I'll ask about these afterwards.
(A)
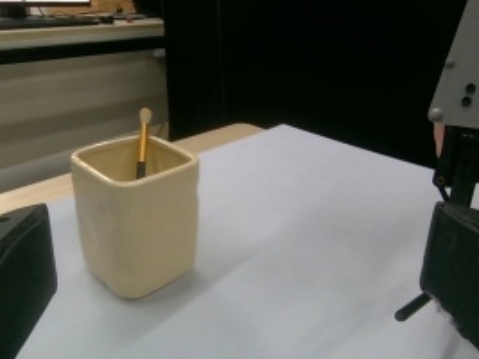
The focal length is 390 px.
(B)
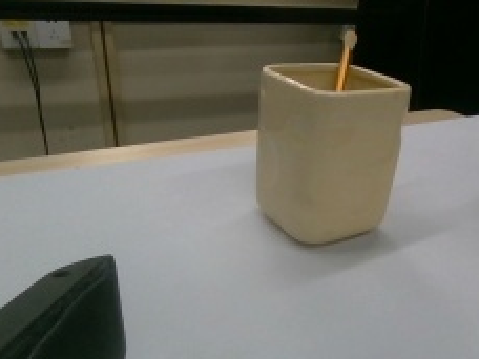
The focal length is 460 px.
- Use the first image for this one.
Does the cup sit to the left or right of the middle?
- Left.
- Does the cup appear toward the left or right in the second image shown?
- Right.
